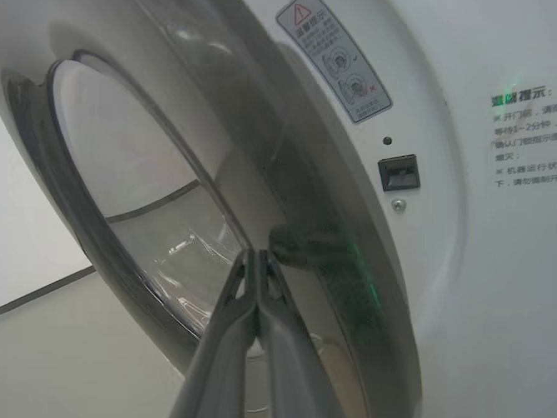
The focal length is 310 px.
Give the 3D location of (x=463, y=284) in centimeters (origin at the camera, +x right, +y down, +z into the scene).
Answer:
(10.9, 4.5, 19.1)

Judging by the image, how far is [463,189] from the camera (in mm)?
165

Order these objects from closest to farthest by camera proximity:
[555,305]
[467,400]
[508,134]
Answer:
[508,134] < [555,305] < [467,400]

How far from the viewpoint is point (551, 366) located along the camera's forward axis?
0.189 m

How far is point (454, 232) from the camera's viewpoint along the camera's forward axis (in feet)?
0.601

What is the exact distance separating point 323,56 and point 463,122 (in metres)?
0.079

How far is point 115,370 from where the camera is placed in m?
0.773

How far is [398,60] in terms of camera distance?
154mm

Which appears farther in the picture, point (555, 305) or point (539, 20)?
point (555, 305)

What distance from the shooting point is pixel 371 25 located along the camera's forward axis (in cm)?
15.1

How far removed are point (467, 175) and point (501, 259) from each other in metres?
0.052

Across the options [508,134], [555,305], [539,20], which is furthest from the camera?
[555,305]

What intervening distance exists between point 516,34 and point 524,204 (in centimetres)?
7.6

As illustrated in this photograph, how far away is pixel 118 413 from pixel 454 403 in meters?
0.705

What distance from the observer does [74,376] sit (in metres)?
0.795

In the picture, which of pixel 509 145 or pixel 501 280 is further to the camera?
pixel 501 280

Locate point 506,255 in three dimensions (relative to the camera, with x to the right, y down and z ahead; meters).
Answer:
(0.119, 0.024, 0.170)

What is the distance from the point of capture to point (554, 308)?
172 millimetres

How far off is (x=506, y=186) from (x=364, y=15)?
0.348 feet

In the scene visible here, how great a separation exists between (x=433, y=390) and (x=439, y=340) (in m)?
0.057

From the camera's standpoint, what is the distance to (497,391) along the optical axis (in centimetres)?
21.8

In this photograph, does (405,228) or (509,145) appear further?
(405,228)

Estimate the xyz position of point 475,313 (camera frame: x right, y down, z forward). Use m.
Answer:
(0.120, 0.064, 0.196)
